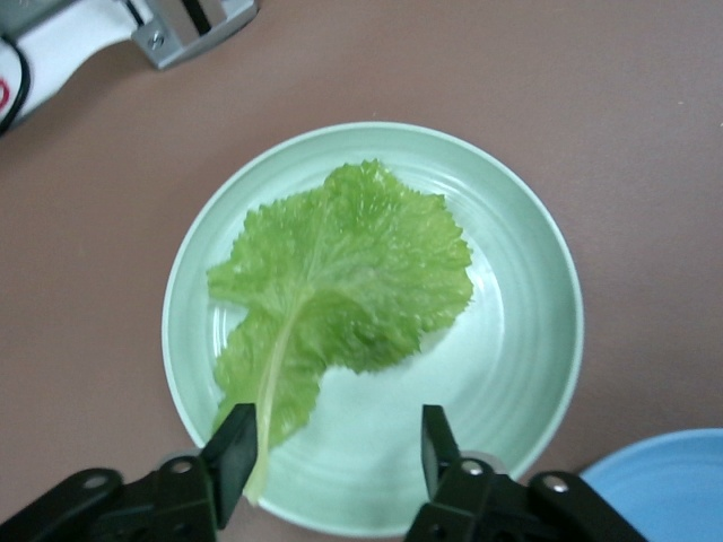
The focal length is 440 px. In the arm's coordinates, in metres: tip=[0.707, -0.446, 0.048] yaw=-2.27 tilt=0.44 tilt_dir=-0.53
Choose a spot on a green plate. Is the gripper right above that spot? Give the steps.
Green plate: at (520, 340)
Spot straight below the gripper: (351, 439)
Gap right in the image ≈ 0.083 m
Gap up in the image ≈ 0.044 m
Image right, in the arm's axes = (cos(yaw), sin(yaw)) = (cos(-2.27), sin(-2.27)) = (-0.644, -0.765)
Image up, in the arm's axes = (-sin(yaw), cos(yaw)) = (0.765, -0.644)
Move = gap right × image right + gap up × image up = 0.083 × (-0.644, -0.765) + 0.044 × (0.765, -0.644) = (-0.020, -0.092) m
Target = tip + move = (0.707, -0.446) + (-0.020, -0.092) = (0.687, -0.538) m
Distance to move = √((-0.020)² + (-0.092)²) = 0.094 m
Lined up (within 0.02 m)? 0.094 ≥ 0.02, so no
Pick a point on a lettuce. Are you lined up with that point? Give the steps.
Lettuce: at (345, 283)
Spot straight below the gripper: (351, 439)
Gap right in the image ≈ 0.001 m
Gap up in the image ≈ 0.069 m
Image right, in the arm's axes = (cos(yaw), sin(yaw)) = (cos(-2.27), sin(-2.27)) = (-0.644, -0.765)
Image up, in the arm's axes = (-sin(yaw), cos(yaw)) = (0.765, -0.644)
Move = gap right × image right + gap up × image up = 0.001 × (-0.644, -0.765) + 0.069 × (0.765, -0.644) = (0.052, -0.045) m
Target = tip + move = (0.707, -0.446) + (0.052, -0.045) = (0.759, -0.491) m
Distance to move = √(0.052² + (-0.045)²) = 0.069 m
Lined up (within 0.02 m)? 0.069 ≥ 0.02, so no
